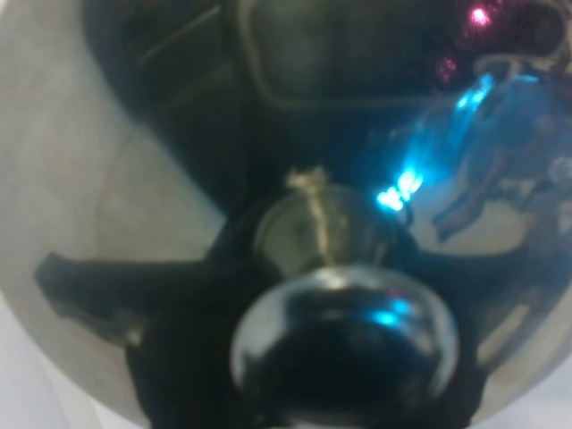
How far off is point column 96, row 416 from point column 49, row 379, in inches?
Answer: Approx. 2 inches
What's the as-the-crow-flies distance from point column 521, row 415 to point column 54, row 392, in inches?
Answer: Approx. 12 inches
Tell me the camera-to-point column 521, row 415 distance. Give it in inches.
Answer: Approx. 8 inches
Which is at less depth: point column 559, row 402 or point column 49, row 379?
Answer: Point column 559, row 402
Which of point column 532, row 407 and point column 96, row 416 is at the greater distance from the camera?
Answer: Point column 96, row 416
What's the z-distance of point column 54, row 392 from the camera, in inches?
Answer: Approx. 14 inches
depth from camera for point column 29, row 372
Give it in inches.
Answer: Approx. 15 inches
